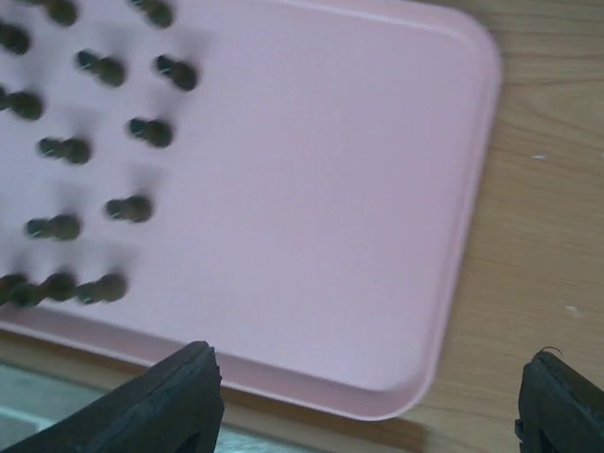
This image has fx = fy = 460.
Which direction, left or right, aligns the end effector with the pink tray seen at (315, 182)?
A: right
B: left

B

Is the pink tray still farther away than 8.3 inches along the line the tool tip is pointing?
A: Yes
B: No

B

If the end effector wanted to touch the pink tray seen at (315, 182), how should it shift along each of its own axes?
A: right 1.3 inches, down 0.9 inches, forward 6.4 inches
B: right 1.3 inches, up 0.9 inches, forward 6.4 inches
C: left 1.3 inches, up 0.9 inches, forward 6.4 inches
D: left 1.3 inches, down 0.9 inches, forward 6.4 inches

D

